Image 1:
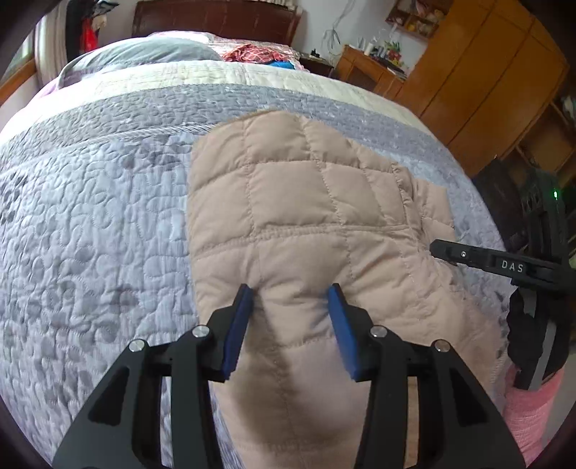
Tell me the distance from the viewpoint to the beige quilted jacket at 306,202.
about 5.4in
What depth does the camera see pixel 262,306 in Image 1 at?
about 4.5in
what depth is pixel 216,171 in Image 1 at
about 5.7in
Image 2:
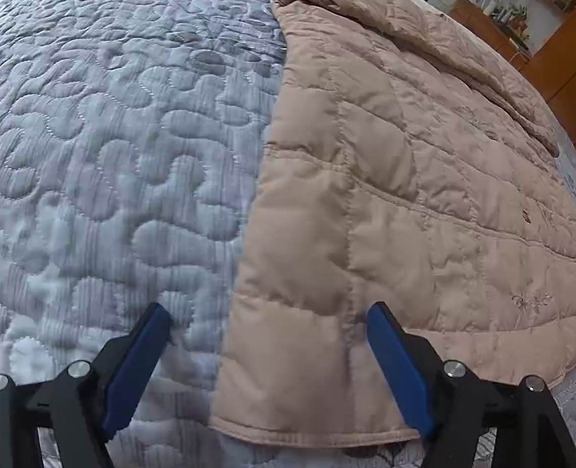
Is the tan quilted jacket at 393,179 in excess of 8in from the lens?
no
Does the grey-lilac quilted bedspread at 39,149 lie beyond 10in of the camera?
no
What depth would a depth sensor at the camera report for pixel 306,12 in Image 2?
about 8.2in
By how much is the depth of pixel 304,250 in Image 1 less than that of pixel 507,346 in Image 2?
0.9in
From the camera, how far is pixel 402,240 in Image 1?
about 6.2in
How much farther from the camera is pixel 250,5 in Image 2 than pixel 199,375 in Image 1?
6.8in
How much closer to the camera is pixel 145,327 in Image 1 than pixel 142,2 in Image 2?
2.1in
